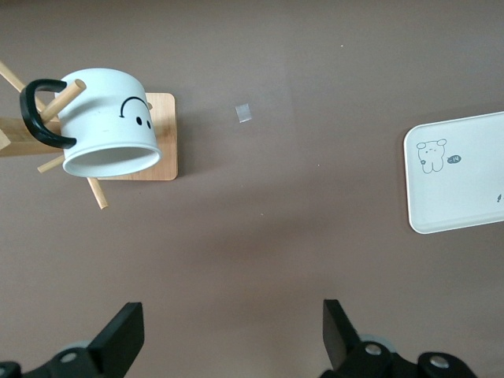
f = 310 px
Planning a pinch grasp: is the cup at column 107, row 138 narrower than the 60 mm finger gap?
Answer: no
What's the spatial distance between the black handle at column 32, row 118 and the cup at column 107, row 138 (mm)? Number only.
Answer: 56
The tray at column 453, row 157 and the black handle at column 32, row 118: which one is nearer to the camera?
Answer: black handle
